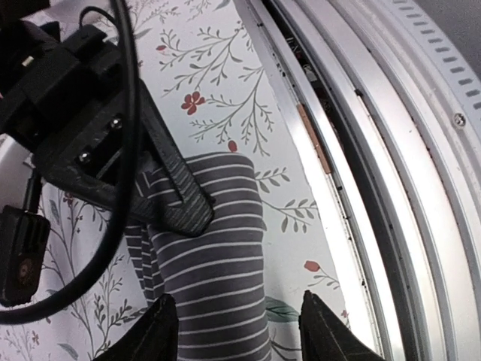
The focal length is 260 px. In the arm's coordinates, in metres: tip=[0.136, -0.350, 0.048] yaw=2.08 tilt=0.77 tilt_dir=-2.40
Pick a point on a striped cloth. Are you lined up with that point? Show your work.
Striped cloth: at (211, 272)
Where the gripper would land if lowered straight down: (243, 303)
Gap right in the image ≈ -0.013 m
Gap up in the image ≈ 0.013 m
Image right, in the arm's axes = (cos(yaw), sin(yaw)) = (cos(2.08), sin(2.08)) = (-0.487, 0.873)
Image up, in the arm's axes = (-sin(yaw), cos(yaw)) = (-0.873, -0.487)
Move = gap right × image right + gap up × image up = -0.013 × (-0.487, 0.873) + 0.013 × (-0.873, -0.487) = (-0.005, -0.018) m
Goal = tip + move = (0.136, -0.350) + (-0.005, -0.018) = (0.131, -0.368) m
Length of the move = √((-0.005)² + (-0.018)²) = 0.019 m
Lined up (within 0.02 m)? 0.019 < 0.02, so yes
